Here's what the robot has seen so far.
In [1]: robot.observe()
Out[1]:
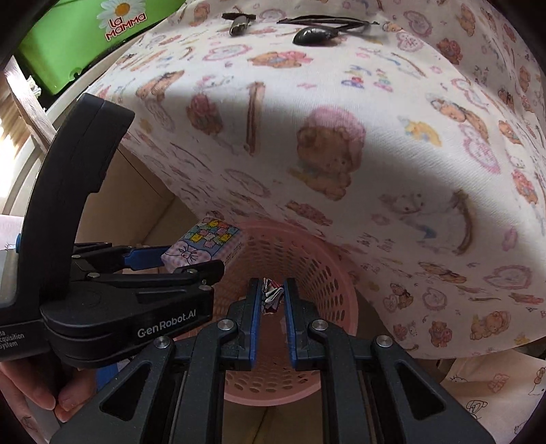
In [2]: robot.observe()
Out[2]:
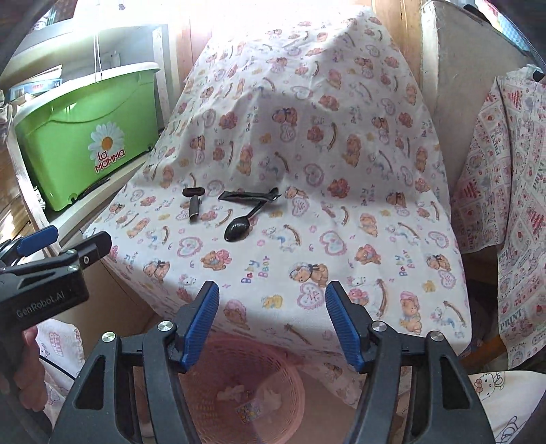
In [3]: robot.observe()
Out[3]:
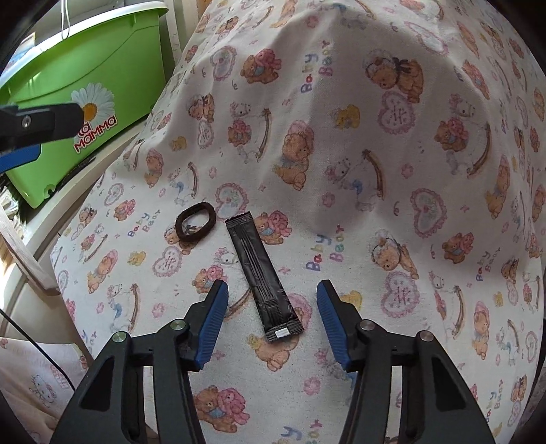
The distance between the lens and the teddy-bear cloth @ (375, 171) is 128 mm.
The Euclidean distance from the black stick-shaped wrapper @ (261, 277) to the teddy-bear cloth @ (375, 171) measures 105 mm.
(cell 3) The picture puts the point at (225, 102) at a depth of 151 mm.
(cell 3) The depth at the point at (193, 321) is 79 mm.
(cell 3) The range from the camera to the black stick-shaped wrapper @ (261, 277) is 132 mm.
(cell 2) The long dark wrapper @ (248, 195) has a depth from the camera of 293 mm.
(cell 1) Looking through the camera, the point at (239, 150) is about 96 mm away.
